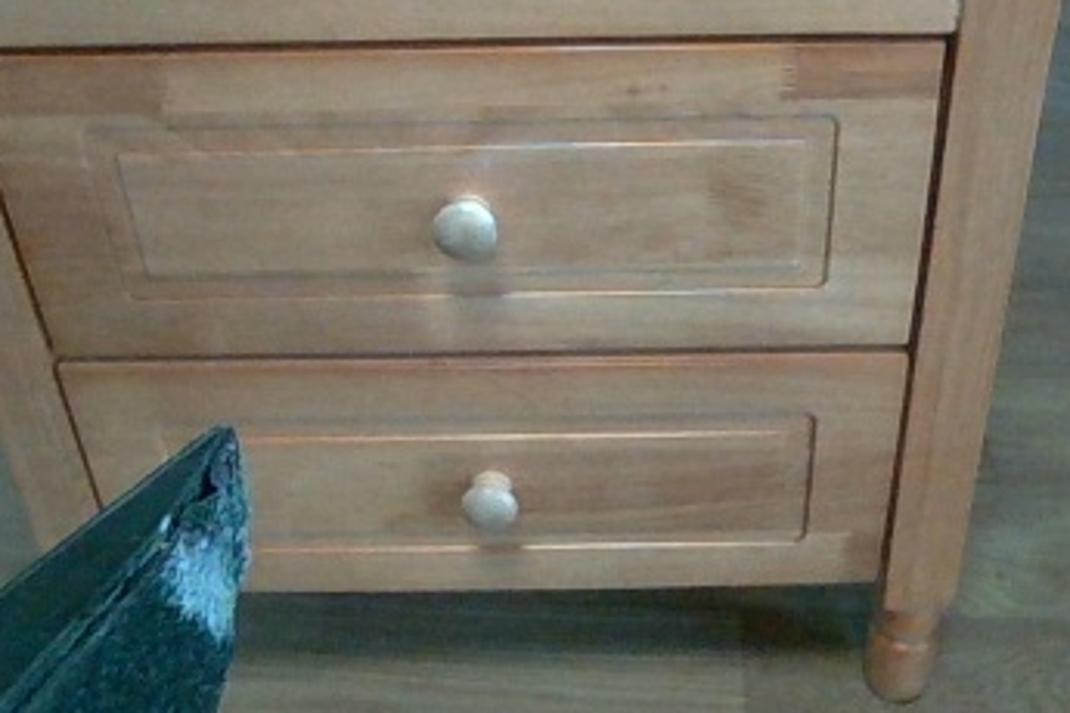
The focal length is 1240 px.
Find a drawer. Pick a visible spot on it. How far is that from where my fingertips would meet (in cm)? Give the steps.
Where the fingertips would meet: pixel (725, 460), depth ≈ 10.0 cm
Drawer: pixel (733, 469), depth ≈ 56.5 cm
Ahead = object depth - fingertip depth = 56.5 - 10.0 = 46.5 cm
Right of the fingertips ≈ 4.0 cm
Down from the fingertips ≈ 10.9 cm
Straight-line distance = sqrt(ahead^2 + right^2 + down^2) = sqrt(46.5^2 + 4.0^2 + 10.9^2) = 47.9 cm
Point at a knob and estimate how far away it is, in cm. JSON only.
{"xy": [463, 227], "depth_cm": 47.3}
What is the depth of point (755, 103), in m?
0.47
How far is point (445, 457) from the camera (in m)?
0.56
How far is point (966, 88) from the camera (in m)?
0.46
